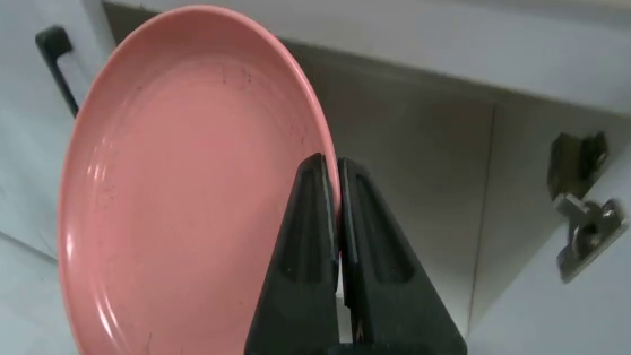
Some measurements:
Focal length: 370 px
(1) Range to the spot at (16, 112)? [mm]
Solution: About 378 millimeters.
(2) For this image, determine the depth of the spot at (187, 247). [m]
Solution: Its depth is about 0.183 meters.
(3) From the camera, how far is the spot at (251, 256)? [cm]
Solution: The camera is 16.1 centimeters from the spot at (251, 256).
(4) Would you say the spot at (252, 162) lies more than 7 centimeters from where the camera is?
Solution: Yes.
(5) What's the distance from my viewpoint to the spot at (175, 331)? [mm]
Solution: The depth is 178 millimeters.
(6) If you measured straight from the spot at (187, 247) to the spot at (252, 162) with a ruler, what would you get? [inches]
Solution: Approximately 2.3 inches.
